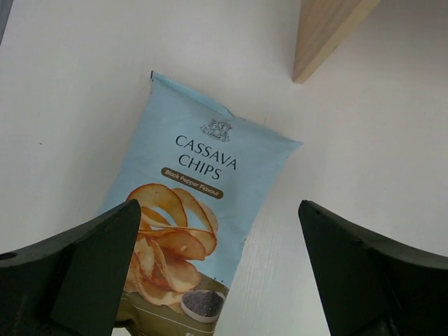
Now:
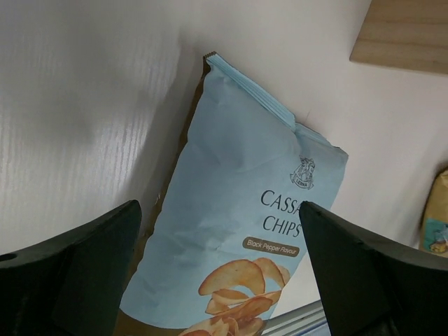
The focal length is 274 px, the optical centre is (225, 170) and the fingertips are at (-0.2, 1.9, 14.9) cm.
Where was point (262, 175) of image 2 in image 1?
[176, 125]
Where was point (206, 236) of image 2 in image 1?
[135, 162]
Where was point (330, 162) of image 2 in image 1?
[258, 134]
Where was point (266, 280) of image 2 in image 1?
[187, 212]
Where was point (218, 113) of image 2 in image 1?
[152, 97]
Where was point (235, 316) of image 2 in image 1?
[159, 242]
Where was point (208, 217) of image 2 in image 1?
[137, 150]
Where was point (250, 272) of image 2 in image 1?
[169, 199]
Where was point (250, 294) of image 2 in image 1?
[172, 222]
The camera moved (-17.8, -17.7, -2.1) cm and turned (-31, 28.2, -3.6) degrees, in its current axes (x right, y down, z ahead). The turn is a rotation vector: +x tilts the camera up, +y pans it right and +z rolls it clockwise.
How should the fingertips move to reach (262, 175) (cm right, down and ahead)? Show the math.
Same point in image 1: (176, 125)
Lens distortion: small
Corrected for the turn = (176, 125) rotated by (31, -28.2, 3.6) degrees = (-39, -130)
Shift in y = -130 - 175 = -305 px
Pixels from centre = -130 - 170 = -300 px
Depth = (focal length * move down - pixels from centre * move ahead) / shift = (274 * (-17.7) - (-300) * (-2.1)) / (-305) = (-4849.8 - 630) / (-305) = -5479.8 / (-305) = 18.0 cm
Right of the camera = (x - centre x) * depth / focal length = (262 - 225) * 18.0 / 274 = 2.4 cm
Down from the camera = (y - centre y) * depth / focal length = (175 - 170) * 18.0 / 274 = 0.3 cm
Offset = (right, down, depth) - fingertips = (2.4, 0.3, 18.0) - (-0.2, 1.9, 14.9) = (2.6, -1.6, 3.1) cm
Would closing now pinch that exact spot? no
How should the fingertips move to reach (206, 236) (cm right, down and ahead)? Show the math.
Same point in image 1: (135, 162)
Lens distortion: small
Corrected for the turn = (135, 162) rotated by (31, -28.2, 3.6) degrees = (-115, -72)
Shift in x = -115 - 206 = -321 px
Pixels from centre = -115 - 225 = -340 px
Depth = (focal length * move right - pixels from centre * move ahead) / shift = (274 * (-17.8) - (-340) * (-2.1)) / (-321) = (-4877.2 - 714) / (-321) = -5591.2 / (-321) = 17.4 cm
Right of the camera = (x - centre x) * depth / focal length = (206 - 225) * 17.4 / 274 = -1.2 cm
Down from the camera = (y - centre y) * depth / focal length = (236 - 170) * 17.4 / 274 = 4.2 cm
Offset = (right, down, depth) - fingertips = (-1.2, 4.2, 17.4) - (-0.2, 1.9, 14.9) = (-1.0, 2.3, 2.5) cm
Would closing now pinch that exact spot? no
